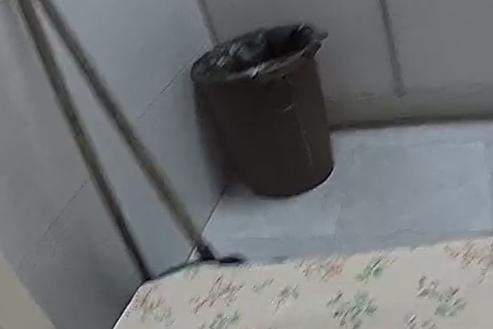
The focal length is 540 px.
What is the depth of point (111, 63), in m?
0.876
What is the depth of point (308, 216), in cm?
109.7
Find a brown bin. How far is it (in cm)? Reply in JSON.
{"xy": [259, 84], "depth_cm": 98.3}
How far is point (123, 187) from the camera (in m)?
0.905
